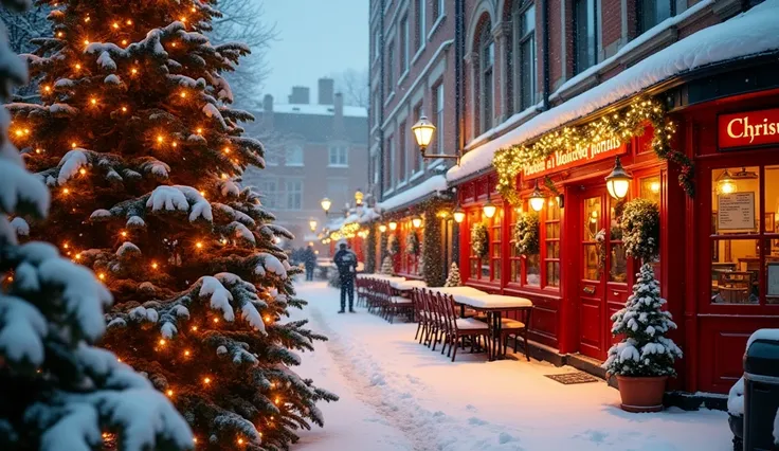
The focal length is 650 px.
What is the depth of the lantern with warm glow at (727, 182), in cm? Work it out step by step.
Opposite edges: (726, 169), (726, 193)
Physical size ≈ 27.1 cm
Size in the image = 193 − 169 = 24 px
Distance = focal length × physical size / size in the image = 650 × 27.1 / 24 = 734.0 cm
